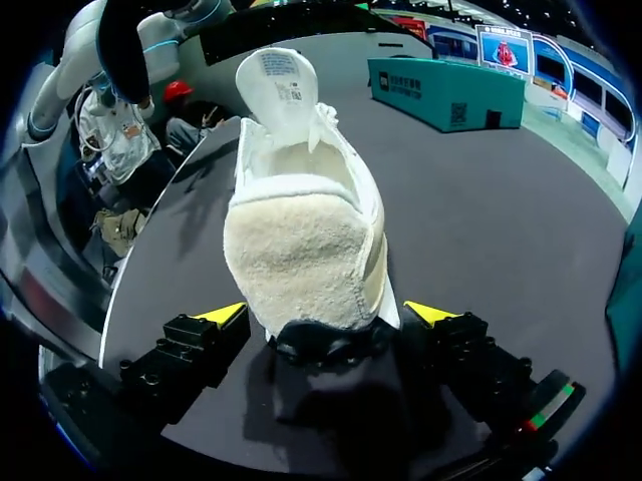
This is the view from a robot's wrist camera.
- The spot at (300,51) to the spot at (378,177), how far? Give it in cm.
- I get 242.3 centimetres.
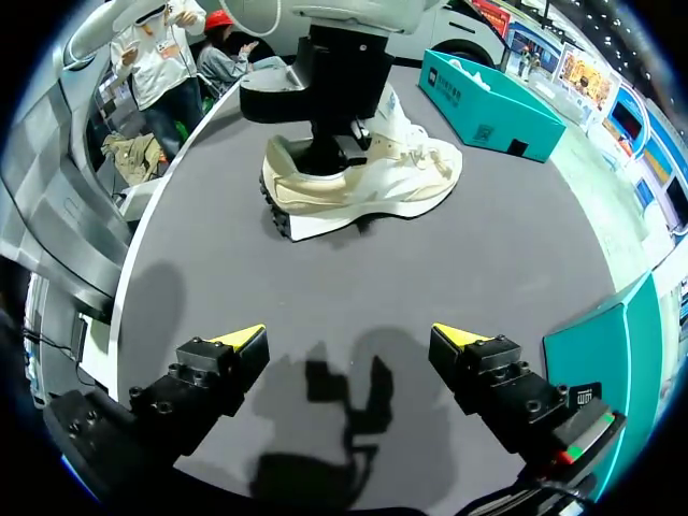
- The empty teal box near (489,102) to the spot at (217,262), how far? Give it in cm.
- I get 53.5 centimetres.
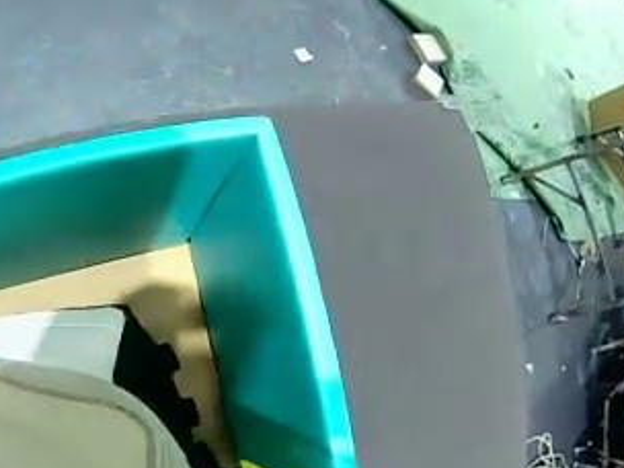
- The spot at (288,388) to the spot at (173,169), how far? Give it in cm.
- I get 8.4 centimetres.
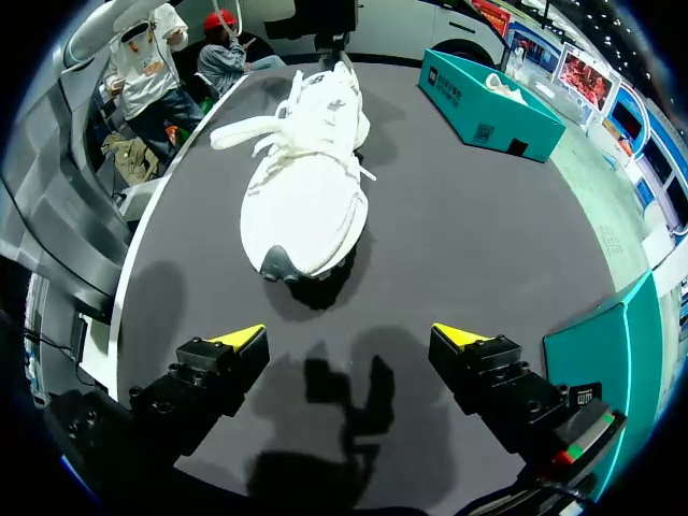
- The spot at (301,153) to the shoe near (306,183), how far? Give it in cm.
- I get 2.9 centimetres.
